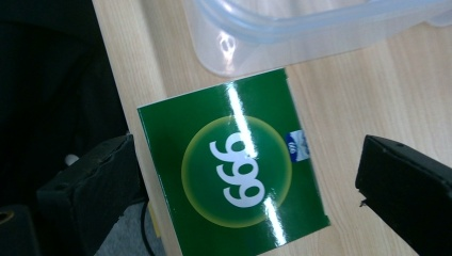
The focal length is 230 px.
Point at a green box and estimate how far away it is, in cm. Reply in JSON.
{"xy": [225, 134], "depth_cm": 11.4}
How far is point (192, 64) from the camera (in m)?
0.190
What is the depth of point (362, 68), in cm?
21.2
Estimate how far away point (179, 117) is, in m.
0.112
